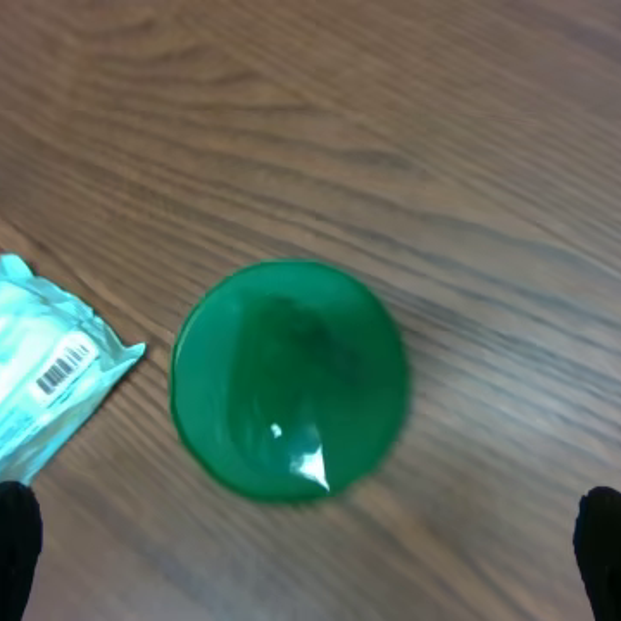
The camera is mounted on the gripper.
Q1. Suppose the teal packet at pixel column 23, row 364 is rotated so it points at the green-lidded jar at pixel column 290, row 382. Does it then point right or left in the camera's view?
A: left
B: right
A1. B

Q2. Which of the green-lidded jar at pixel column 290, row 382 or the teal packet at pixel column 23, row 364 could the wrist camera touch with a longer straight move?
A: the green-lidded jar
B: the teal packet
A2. B

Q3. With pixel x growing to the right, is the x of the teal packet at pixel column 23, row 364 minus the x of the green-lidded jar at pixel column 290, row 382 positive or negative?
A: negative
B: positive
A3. A

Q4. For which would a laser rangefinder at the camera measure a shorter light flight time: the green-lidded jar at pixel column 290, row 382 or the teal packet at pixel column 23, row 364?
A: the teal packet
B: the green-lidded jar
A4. B

